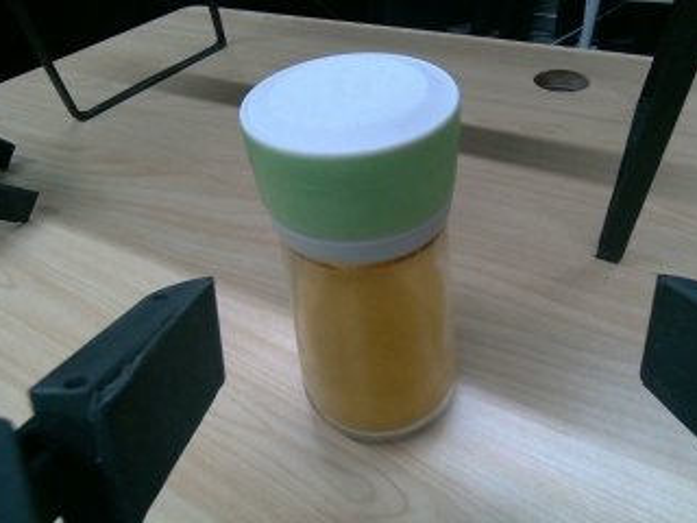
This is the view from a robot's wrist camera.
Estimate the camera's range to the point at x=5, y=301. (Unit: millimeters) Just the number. 264
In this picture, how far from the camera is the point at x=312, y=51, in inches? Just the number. 19.1
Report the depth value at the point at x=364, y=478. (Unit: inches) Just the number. 7.3
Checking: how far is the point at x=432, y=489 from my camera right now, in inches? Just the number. 7.0
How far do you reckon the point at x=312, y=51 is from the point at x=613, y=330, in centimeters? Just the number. 39.9
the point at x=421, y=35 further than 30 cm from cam Yes.
